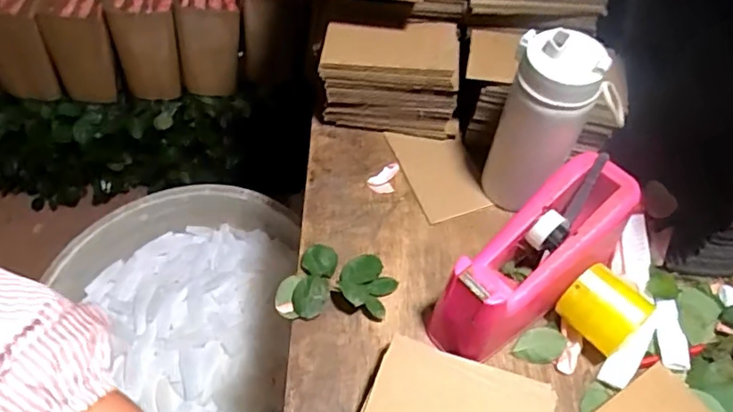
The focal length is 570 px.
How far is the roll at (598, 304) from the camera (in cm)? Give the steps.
Opposite edges: (574, 281), (633, 333)
Real span ≈ 6.9 cm
Span in pixels = √((633 - 574)² + (333 - 281)²) = 79 px
Depth = focal length · real span / span in pixels = 570 · 6.9 / 79 = 49.8 cm
